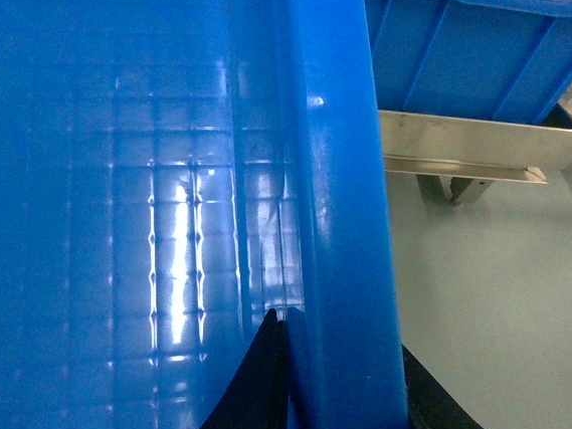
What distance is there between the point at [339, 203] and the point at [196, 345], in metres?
0.160 metres

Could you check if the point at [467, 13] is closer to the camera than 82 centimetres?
yes

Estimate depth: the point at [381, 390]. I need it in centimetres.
6.4 centimetres

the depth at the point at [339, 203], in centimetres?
7.0 centimetres

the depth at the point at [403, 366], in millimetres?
69 millimetres

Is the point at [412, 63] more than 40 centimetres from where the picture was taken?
yes

